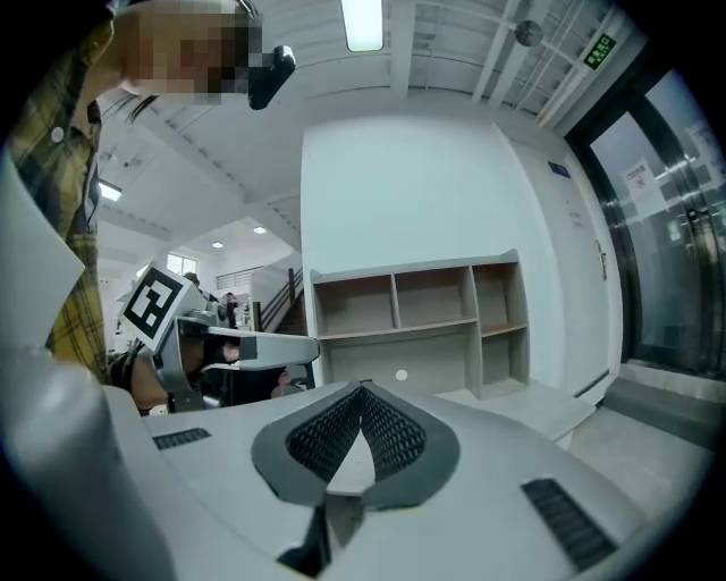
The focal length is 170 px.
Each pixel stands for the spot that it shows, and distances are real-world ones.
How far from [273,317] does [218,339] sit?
4.659 meters

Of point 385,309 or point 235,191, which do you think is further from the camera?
point 235,191

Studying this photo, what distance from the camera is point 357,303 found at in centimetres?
75.2

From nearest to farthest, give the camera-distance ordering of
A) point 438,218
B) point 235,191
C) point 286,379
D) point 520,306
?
point 286,379 < point 520,306 < point 438,218 < point 235,191

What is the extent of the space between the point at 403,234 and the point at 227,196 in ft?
7.911

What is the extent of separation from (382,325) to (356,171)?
0.811 metres

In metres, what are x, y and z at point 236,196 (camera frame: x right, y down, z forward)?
(-1.635, -1.270, 1.732)

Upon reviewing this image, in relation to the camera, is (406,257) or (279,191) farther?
(279,191)

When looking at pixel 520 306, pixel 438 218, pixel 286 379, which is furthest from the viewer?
pixel 438 218

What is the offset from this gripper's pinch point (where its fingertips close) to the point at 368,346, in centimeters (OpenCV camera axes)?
(3.0, 17.5, 62.5)

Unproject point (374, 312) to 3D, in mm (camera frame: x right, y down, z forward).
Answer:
(53, 78, 744)

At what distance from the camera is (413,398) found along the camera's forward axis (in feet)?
0.276

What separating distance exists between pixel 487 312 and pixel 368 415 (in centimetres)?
84.3

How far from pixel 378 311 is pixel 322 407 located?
675mm

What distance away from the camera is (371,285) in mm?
747

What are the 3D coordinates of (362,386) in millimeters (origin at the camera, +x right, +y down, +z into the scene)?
(0, 58, 101)

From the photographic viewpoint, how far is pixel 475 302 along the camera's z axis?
1.913 ft

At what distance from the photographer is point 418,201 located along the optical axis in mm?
768

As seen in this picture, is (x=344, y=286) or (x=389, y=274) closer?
(x=389, y=274)

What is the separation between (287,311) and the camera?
4.587m

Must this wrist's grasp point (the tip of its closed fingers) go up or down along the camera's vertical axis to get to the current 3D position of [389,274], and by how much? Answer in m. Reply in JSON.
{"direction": "up", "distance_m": 0.129}

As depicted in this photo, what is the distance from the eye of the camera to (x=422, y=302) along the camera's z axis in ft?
2.384

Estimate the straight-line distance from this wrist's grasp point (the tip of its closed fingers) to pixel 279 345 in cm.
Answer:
7.3

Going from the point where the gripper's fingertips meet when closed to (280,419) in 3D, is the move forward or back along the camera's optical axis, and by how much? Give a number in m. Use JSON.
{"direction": "back", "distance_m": 0.046}

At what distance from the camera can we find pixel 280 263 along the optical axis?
479.4 cm

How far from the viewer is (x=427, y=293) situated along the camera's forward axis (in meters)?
0.728

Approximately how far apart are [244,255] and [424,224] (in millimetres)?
4405
